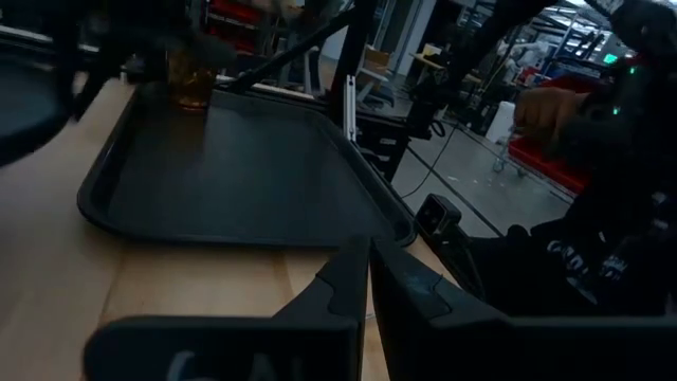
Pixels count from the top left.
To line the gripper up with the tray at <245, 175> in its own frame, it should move 0.136 meters left and 0.075 meters down.
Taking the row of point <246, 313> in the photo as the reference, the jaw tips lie above it.
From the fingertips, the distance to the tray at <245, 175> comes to 0.367 meters.
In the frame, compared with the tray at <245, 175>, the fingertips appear lower.
